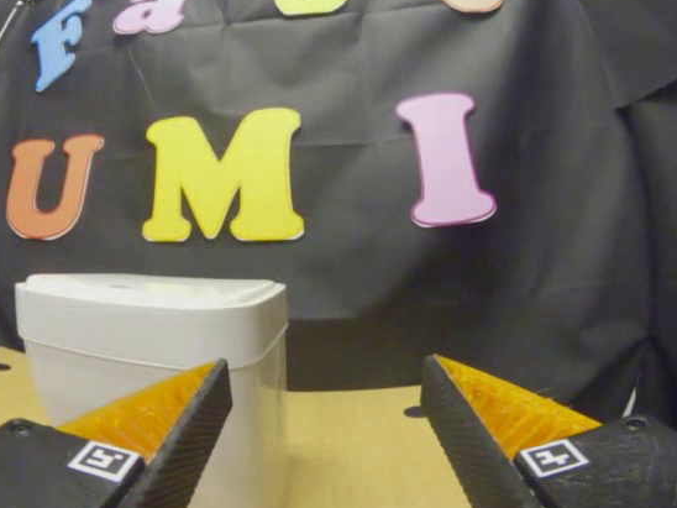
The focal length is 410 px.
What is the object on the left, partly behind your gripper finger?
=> A white plastic bin
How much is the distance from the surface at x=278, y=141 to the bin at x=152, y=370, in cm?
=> 62.9
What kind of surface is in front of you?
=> A light wooden tabletop
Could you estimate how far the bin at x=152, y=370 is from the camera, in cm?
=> 22.2
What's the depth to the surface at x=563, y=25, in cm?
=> 63.1
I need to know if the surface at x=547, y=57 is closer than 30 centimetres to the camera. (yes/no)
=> no
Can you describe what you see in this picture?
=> A white plastic bin stands on a light wooden table between and behind my two orange-and-black gripper fingers, with colourful cut-out letters on a black cloth backdrop.
